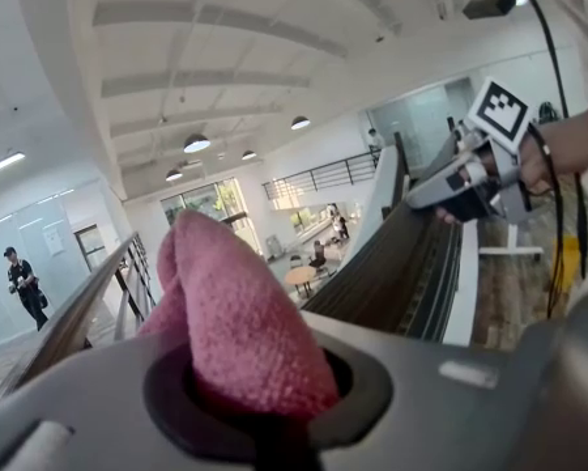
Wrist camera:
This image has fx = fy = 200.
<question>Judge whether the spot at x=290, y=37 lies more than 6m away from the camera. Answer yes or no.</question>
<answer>no</answer>
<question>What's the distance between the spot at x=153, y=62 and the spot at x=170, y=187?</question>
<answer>4.63m</answer>
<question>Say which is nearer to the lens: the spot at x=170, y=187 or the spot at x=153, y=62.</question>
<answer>the spot at x=153, y=62</answer>
